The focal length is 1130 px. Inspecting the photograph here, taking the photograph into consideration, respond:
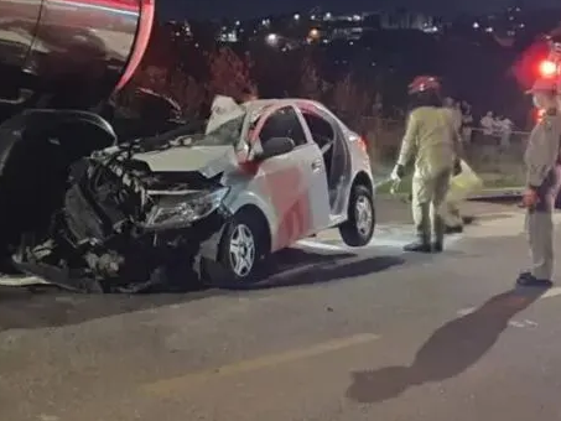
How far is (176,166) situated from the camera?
943 centimetres

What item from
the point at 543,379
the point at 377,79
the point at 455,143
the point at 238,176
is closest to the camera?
the point at 543,379

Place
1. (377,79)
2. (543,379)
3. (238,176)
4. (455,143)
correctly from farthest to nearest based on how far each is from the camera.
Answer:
(377,79), (455,143), (238,176), (543,379)

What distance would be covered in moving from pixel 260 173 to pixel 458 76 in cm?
5063

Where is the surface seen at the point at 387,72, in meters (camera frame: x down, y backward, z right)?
(-5.51, -44.85, 4.25)

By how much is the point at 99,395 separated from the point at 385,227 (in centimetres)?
860

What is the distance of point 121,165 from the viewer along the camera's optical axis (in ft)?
31.0

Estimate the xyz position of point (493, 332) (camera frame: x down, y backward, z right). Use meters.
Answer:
(0.89, -8.26, 1.56)

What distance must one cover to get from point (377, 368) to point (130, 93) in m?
5.87

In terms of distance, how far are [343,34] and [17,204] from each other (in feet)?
204

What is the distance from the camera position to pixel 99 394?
6.18 m

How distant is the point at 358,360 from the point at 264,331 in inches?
38.7

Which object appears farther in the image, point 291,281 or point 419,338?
point 291,281

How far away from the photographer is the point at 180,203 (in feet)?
29.9

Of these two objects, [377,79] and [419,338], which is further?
[377,79]

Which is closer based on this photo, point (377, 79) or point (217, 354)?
point (217, 354)

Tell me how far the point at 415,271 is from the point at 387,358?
12.0ft

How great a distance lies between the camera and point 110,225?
30.3 feet

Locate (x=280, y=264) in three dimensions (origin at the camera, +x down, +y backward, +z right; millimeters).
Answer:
(524, -11005, 0)

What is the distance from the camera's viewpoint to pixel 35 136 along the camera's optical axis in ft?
33.0

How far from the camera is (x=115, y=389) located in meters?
6.29

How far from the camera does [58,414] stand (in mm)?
5781

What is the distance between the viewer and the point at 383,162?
24.6 meters
